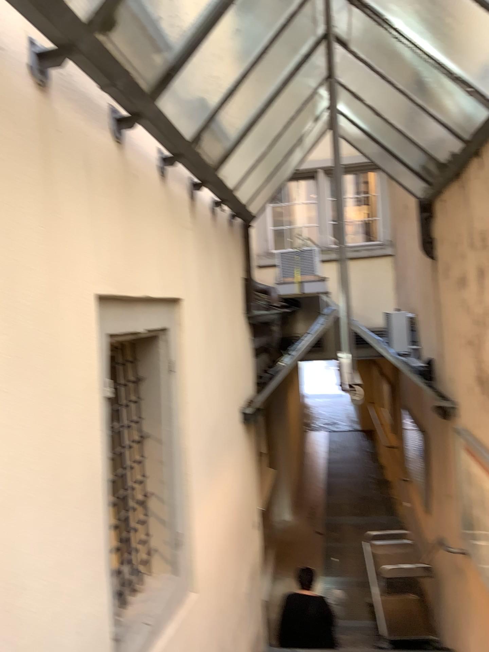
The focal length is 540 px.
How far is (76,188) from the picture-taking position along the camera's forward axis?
1.90m

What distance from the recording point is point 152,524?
117 inches

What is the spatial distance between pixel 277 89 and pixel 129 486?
7.99 ft

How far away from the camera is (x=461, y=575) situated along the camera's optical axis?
13.5ft

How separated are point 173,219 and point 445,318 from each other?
2.56 m

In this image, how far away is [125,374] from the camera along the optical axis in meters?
2.87

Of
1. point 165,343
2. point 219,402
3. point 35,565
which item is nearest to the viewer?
point 35,565

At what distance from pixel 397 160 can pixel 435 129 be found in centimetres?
100

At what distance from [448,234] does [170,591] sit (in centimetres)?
317

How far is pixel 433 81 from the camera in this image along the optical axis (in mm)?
2822

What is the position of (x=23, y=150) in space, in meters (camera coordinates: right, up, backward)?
(-0.64, 0.50, -1.57)

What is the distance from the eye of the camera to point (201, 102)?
2.59 meters

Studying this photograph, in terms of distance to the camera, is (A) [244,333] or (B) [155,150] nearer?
(B) [155,150]

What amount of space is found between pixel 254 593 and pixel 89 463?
147 inches

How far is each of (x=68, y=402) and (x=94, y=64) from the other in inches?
44.3

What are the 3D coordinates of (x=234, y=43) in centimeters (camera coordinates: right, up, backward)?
(-5, 127, -246)

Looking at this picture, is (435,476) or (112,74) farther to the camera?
(435,476)

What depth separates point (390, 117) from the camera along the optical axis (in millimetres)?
3613

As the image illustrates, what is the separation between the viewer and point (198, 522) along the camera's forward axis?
10.8 feet

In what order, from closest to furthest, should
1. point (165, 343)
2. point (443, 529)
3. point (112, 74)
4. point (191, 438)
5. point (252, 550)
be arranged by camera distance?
point (112, 74), point (165, 343), point (191, 438), point (443, 529), point (252, 550)

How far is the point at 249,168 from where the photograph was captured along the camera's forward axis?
4.02 metres

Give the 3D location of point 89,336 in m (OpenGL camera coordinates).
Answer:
(-0.56, -0.04, -1.94)
